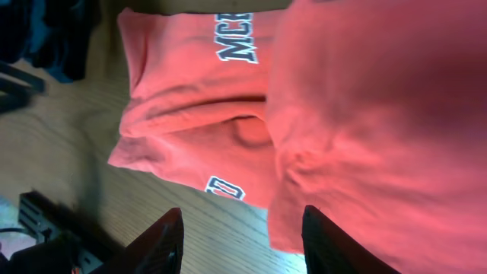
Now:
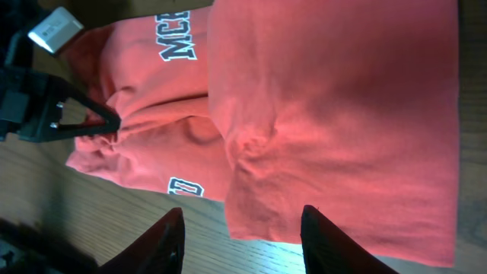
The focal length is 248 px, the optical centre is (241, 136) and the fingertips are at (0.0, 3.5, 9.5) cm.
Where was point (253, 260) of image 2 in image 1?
out of view
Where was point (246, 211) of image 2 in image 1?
[290, 223]
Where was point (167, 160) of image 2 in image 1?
[211, 158]
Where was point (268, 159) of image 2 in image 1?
[320, 174]
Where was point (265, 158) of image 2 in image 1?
[317, 172]
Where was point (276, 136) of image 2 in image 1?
[332, 152]
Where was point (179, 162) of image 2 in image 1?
[223, 162]
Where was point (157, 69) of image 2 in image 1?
[213, 68]
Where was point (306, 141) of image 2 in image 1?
[365, 162]
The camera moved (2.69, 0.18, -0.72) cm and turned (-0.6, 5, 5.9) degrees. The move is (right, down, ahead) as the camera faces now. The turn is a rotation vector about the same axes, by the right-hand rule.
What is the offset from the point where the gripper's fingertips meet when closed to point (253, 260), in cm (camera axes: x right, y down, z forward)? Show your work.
In image 1: out of view, so can't triangulate
Depth ≈ 24.0 cm
Right of the camera ≈ 1.2 cm
Down from the camera ≈ 12.2 cm
Offset = (right, down, depth) - fingertips = (1.2, 12.2, 24.0) - (0.0, 3.5, 9.5) = (1.2, 8.7, 14.5) cm
Would closing now pinch that exact spot? no
